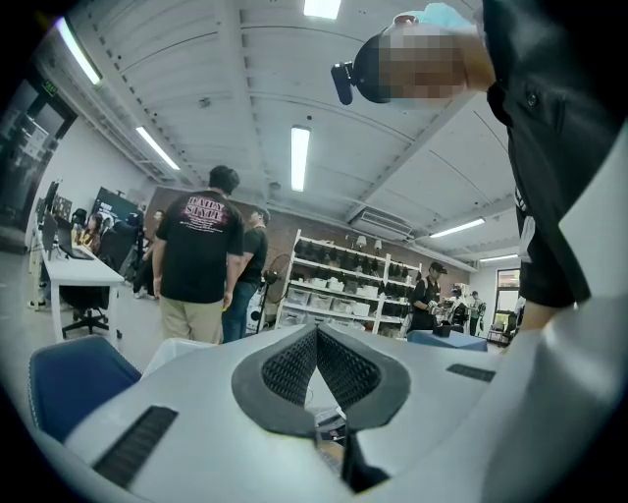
What's the depth to the spot at pixel 376,132? Roughly is fine. about 1.4 m
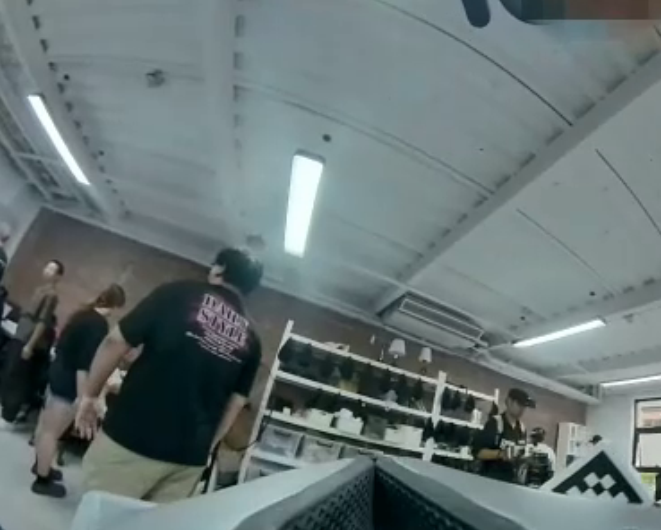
What's the depth to the spot at pixel 455,165? Roughly is fine. about 1.7 m
